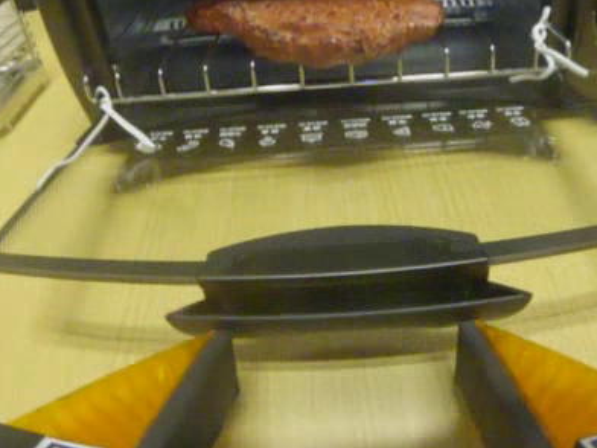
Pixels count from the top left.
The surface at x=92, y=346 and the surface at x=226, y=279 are 0.102 m apart.
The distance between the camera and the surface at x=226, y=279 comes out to 0.150 m.
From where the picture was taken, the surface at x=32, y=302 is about 0.225 m away.
